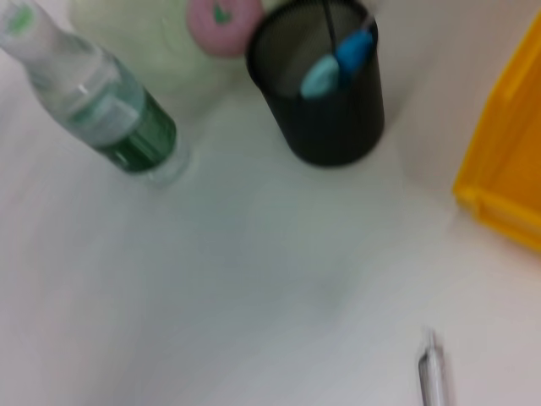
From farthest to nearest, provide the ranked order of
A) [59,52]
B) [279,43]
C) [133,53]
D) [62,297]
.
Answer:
[133,53]
[62,297]
[279,43]
[59,52]

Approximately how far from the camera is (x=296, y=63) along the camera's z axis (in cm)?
37.0

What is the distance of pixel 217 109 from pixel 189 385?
0.725ft

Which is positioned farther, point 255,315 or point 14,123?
point 14,123

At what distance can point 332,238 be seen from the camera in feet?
1.21

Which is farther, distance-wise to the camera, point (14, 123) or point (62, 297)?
point (14, 123)

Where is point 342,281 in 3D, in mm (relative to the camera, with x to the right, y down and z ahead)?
(46, 54, 355)

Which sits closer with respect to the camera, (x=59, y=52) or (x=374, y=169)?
(x=59, y=52)

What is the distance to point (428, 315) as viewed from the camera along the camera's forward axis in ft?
1.09

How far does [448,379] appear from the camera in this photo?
317mm

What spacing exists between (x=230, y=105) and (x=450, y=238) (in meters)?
0.21

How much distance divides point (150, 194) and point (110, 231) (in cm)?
4.3

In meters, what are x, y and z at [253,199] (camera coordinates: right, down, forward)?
(-0.018, -0.004, 0.396)

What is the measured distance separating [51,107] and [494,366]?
318mm

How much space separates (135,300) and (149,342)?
1.36 inches

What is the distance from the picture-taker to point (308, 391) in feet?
1.10

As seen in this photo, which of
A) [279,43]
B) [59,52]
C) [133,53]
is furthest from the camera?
[133,53]

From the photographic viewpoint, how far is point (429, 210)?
35.9 centimetres

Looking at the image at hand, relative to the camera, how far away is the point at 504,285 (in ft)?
1.08

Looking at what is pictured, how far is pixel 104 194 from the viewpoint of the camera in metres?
0.43

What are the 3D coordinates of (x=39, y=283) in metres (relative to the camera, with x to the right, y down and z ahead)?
(-0.191, 0.064, 0.416)

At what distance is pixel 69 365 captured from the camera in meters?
0.38

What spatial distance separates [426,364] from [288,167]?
0.17m
